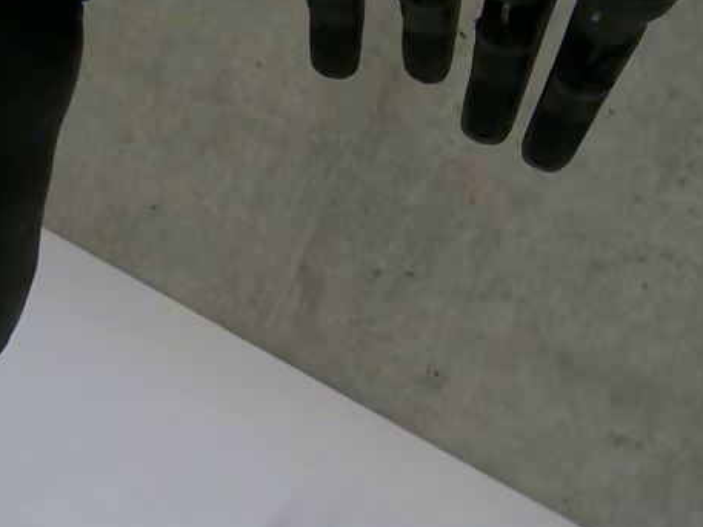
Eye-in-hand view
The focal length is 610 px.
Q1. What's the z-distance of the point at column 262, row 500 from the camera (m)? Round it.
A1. 0.46 m.

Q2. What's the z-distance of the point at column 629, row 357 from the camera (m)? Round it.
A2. 0.64 m.

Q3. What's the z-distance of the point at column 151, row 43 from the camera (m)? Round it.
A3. 0.78 m.

